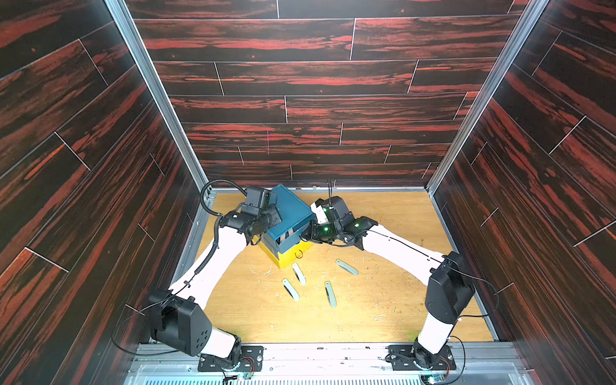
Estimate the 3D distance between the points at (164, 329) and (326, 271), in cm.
61.2
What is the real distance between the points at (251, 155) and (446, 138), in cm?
86.4
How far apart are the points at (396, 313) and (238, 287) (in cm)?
59.3
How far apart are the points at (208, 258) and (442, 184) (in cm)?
114.3
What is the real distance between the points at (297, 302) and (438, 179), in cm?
91.5
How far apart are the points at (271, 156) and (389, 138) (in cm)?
52.9
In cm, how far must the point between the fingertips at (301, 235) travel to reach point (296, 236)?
1.8
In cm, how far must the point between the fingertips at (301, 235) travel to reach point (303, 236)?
2.4
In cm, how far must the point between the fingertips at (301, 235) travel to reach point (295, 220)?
5.6
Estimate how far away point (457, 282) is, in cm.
50.3
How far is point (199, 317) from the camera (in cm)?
42.2
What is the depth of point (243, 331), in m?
0.815
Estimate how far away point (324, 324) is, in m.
0.823
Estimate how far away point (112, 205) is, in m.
0.672
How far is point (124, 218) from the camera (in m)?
0.707
